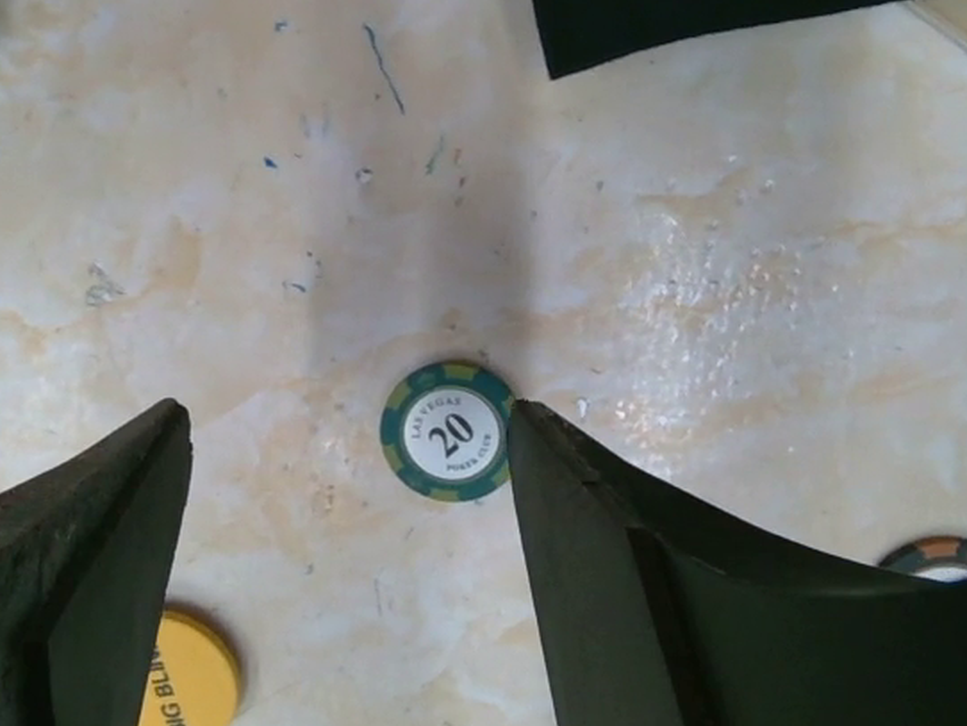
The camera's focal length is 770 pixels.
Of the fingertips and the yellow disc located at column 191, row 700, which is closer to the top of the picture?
The fingertips are closer to the top edge than the yellow disc located at column 191, row 700.
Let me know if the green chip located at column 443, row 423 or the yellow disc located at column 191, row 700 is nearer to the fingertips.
The green chip sits closer.
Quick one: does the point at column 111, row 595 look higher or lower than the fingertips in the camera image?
In the camera image, the point at column 111, row 595 appears lower than the fingertips.
